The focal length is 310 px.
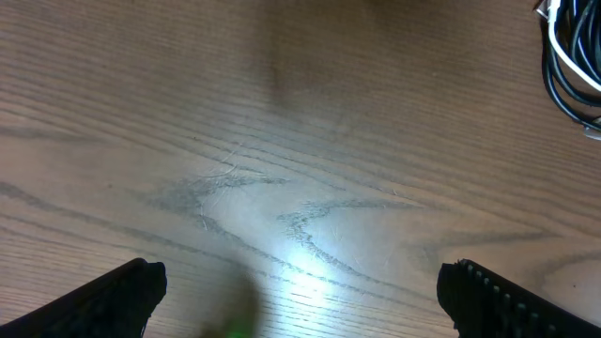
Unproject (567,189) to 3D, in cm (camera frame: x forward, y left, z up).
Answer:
(23.4, -20.6, -1.5)

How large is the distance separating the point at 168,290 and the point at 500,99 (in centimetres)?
30.5

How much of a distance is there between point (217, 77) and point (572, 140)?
26.5 centimetres

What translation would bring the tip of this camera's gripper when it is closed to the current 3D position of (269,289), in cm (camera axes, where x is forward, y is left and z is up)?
(16.6, 2.8, -6.9)

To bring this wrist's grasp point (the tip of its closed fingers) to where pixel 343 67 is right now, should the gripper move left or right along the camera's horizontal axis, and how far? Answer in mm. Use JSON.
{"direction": "right", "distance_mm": 29}

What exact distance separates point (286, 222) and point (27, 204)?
20.9 centimetres

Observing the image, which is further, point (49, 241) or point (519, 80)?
point (49, 241)

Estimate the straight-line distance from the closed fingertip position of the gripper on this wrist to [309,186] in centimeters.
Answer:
14.2

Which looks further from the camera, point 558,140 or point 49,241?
point 49,241

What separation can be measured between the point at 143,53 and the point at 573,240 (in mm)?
361

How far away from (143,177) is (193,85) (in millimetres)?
83

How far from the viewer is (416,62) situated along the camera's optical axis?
21.2 cm

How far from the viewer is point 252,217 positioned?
244 mm

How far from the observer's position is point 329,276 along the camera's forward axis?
25.7cm

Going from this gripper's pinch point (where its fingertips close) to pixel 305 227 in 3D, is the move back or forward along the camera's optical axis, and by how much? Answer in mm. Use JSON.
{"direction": "forward", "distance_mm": 150}

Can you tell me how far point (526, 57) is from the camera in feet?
0.690

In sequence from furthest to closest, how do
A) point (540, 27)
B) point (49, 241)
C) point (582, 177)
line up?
point (49, 241), point (582, 177), point (540, 27)

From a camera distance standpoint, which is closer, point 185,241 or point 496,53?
point 496,53

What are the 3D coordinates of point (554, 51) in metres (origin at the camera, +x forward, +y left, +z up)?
(0.201, -0.168, 0.079)

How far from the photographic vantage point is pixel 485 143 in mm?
226

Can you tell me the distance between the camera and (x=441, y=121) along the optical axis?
0.729 feet

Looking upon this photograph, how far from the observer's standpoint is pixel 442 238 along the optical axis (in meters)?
0.246

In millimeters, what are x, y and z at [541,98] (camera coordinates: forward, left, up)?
(217, -172, 51)

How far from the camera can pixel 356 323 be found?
0.882 feet

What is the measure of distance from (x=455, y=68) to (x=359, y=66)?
0.068 metres

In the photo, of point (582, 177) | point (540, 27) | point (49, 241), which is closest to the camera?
point (540, 27)

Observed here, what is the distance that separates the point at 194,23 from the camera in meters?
0.207
